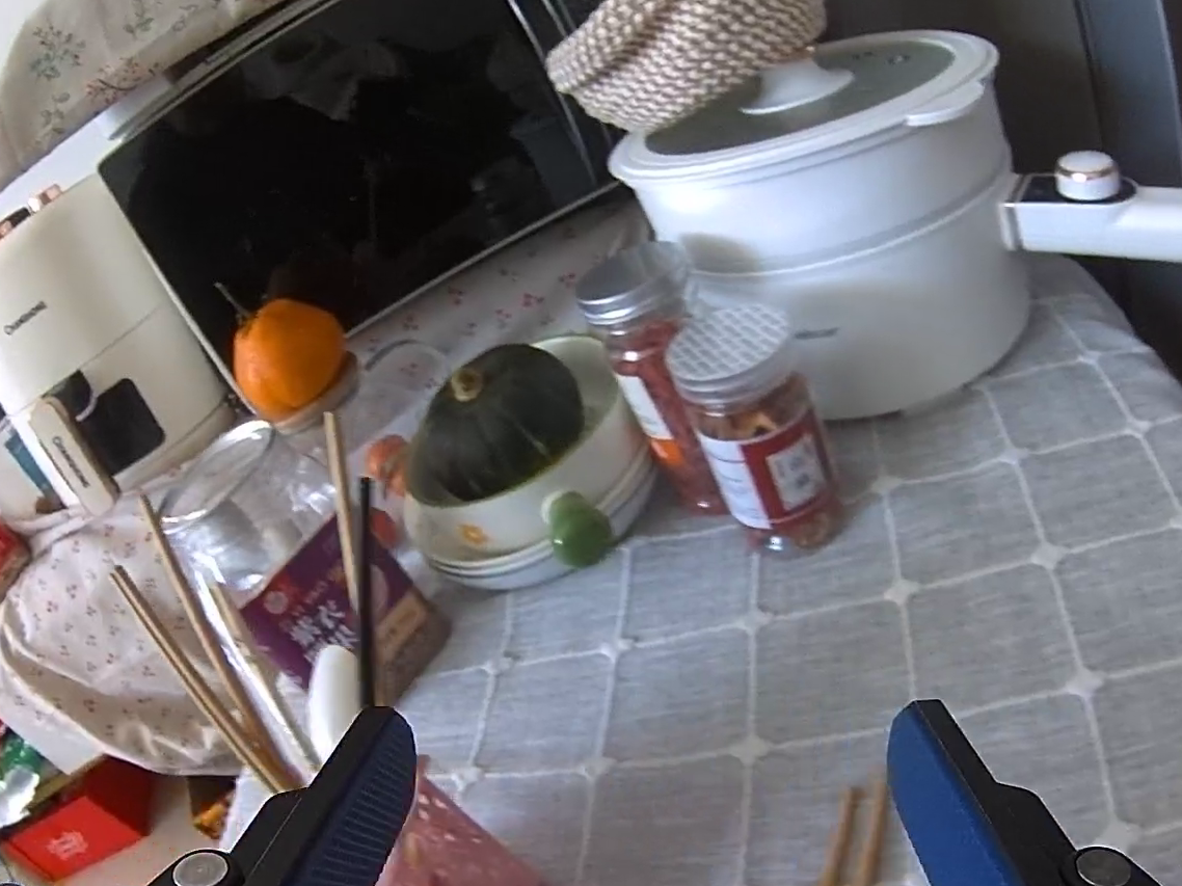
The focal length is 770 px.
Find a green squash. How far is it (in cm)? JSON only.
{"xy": [504, 417], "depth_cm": 41.7}
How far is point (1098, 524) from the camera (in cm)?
32.3
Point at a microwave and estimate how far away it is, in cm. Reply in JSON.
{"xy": [382, 131], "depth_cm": 50.9}
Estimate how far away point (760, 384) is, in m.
0.326
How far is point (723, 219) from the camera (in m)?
0.366
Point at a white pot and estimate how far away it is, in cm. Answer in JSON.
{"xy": [850, 191], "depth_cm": 33.6}
